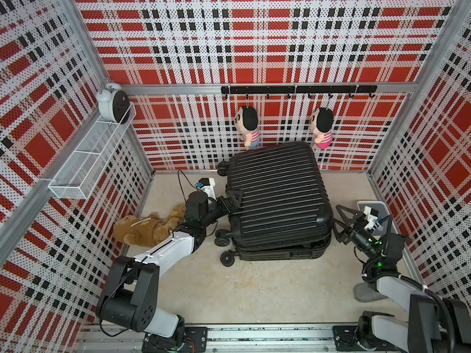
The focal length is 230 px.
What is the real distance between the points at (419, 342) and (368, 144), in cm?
92.9
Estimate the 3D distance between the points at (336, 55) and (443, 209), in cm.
66.4
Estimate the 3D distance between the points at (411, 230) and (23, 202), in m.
1.302
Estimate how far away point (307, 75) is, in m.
0.899
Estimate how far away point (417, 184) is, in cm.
94.9
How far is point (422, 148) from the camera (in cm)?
92.3
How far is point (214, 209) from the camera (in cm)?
76.9
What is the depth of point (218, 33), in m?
0.788
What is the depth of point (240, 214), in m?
0.795
